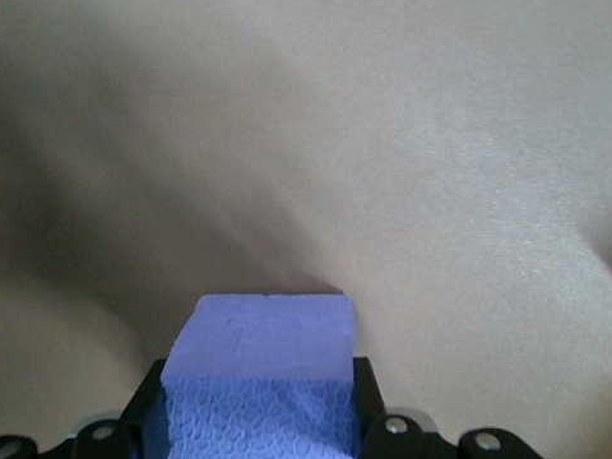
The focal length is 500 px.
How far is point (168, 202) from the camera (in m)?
0.190
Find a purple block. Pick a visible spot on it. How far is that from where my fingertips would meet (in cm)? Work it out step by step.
Where the fingertips would meet: at (262, 380), depth: about 16.4 cm
Purple block: at (239, 335), depth: about 15.5 cm
Forward = object depth - fingertip depth = 15.5 - 16.4 = -0.9 cm
Right of the fingertips: about -0.7 cm
Down from the fingertips: about -1.7 cm
Distance = sqrt(forward^2 + right^2 + down^2) = sqrt((-0.9)^2 + (-0.7)^2 + (-1.7)^2) = 2.0 cm
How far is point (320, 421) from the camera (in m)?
0.134
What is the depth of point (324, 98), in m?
0.181
